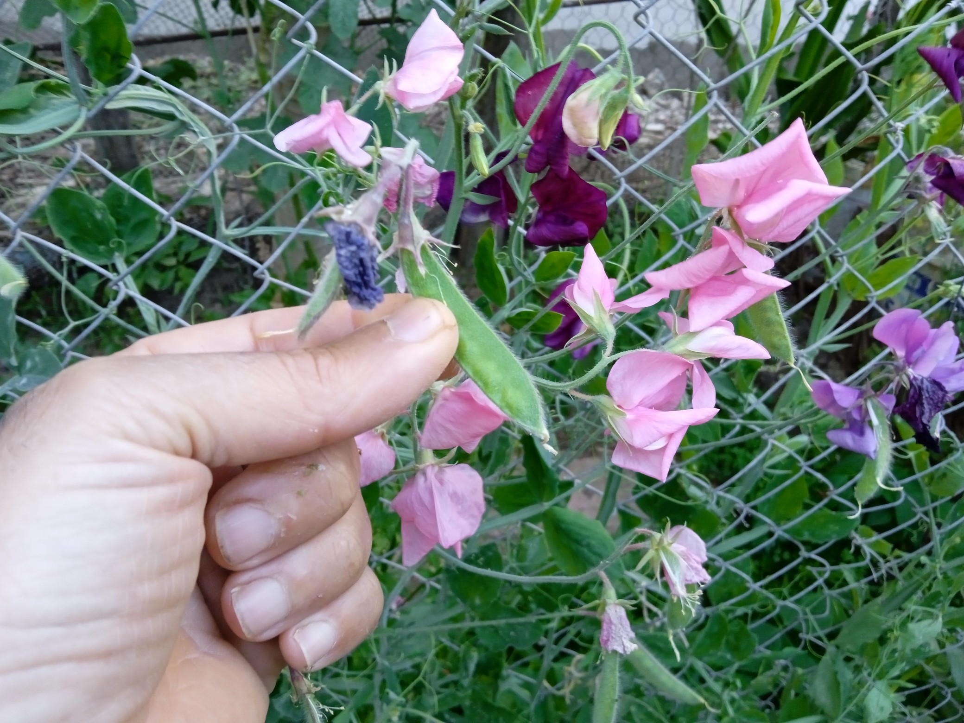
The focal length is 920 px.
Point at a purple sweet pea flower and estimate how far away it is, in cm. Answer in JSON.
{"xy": [549, 117], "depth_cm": 27.4}
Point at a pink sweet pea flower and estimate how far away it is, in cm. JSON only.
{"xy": [769, 186], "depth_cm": 22.6}
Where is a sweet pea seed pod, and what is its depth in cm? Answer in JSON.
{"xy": [480, 345], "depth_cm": 23.3}
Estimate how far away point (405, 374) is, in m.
0.231
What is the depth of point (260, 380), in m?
0.231
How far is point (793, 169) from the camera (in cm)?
22.2
